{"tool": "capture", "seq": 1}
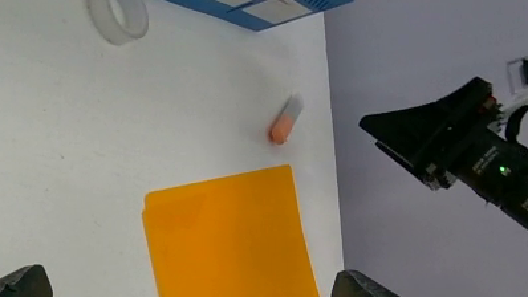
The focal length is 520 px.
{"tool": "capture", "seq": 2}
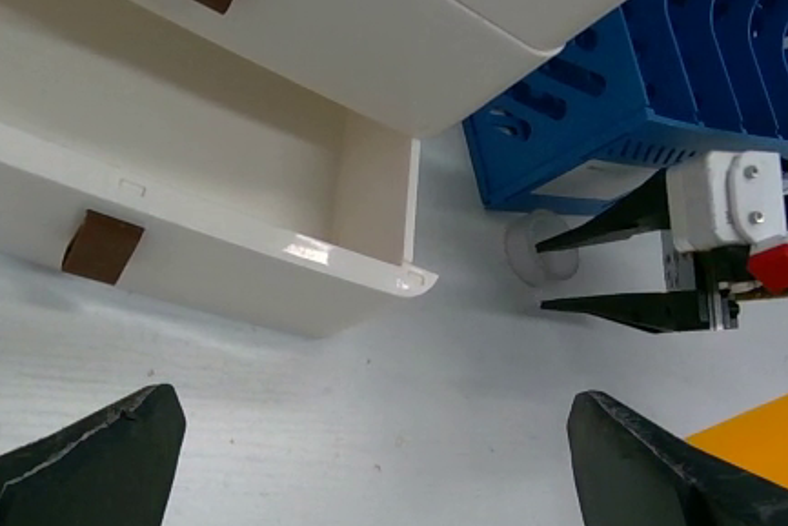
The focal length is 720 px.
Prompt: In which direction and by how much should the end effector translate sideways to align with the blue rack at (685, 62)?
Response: right by 0.185 metres

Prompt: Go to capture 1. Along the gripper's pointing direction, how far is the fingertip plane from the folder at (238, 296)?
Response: approximately 0.204 metres

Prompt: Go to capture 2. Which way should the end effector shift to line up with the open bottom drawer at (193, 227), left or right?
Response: left

